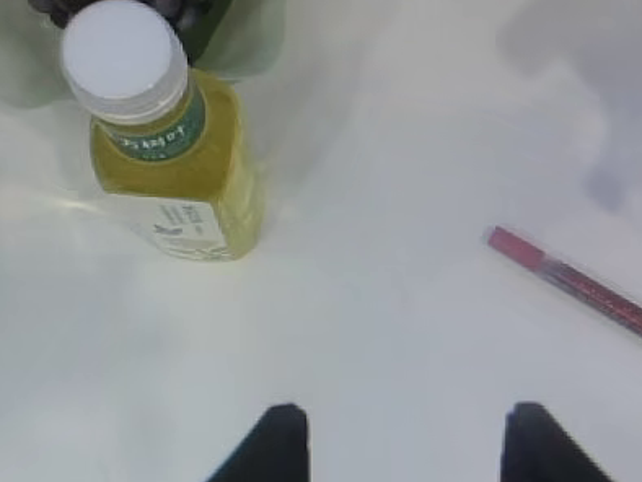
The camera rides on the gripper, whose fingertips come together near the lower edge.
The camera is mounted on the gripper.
The sideways correction needed to align the end effector with the bottle seen at (x=168, y=144) is 3.6 inches to the left.
Projected onto the approach axis, the distance from the fingertips to the bottle seen at (x=168, y=144) comes to 8.1 inches.
